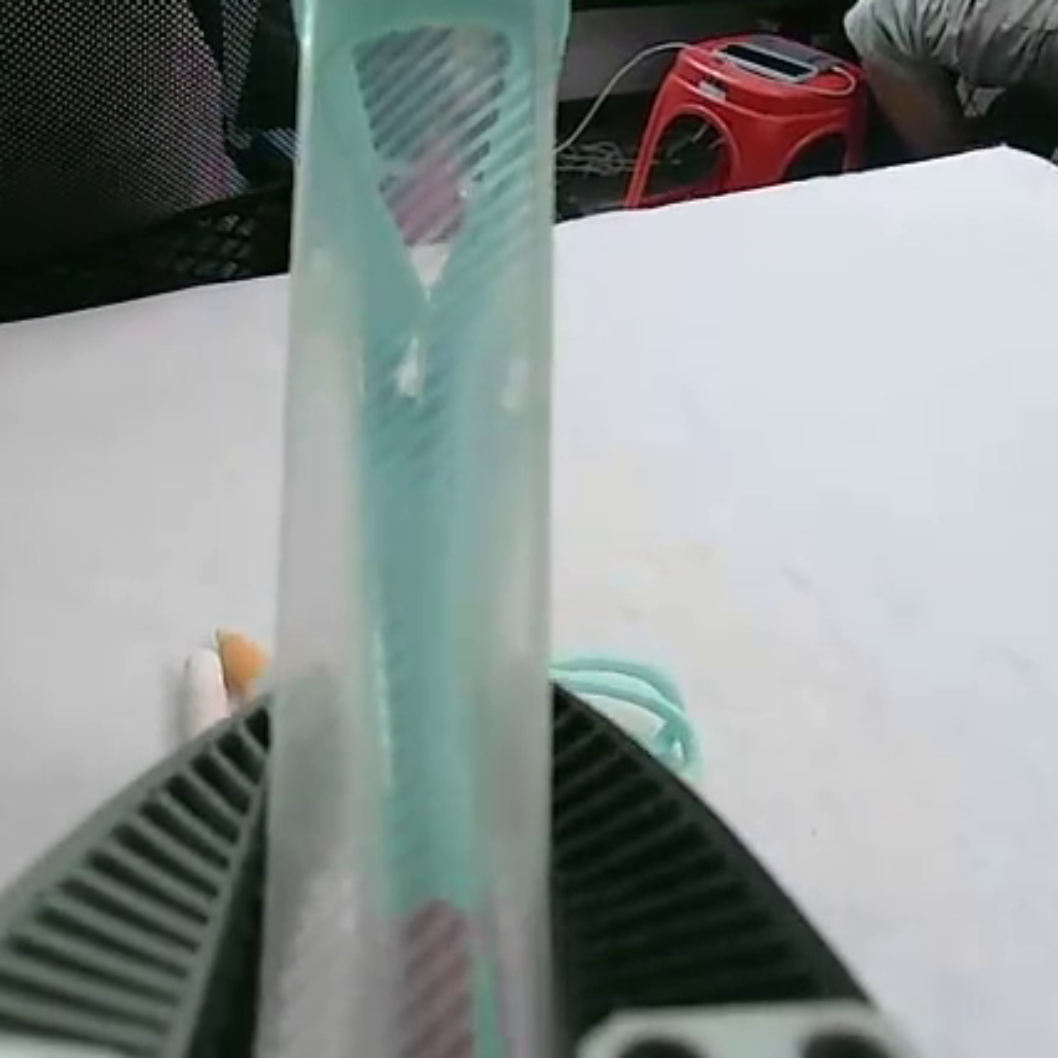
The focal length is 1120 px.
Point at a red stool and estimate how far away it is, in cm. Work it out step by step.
Location: (776, 100)
Endpoints: (645, 129), (863, 90)
Apparent size = √((863 − 645)² + (129 − 90)²) = 221 px
Physical size ≈ 33.9 cm
Depth = focal length × physical size / apparent size = 1120 × 33.9 / 221 = 171.8 cm
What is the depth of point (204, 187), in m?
0.686
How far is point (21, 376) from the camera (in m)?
0.465
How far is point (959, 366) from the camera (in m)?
0.516
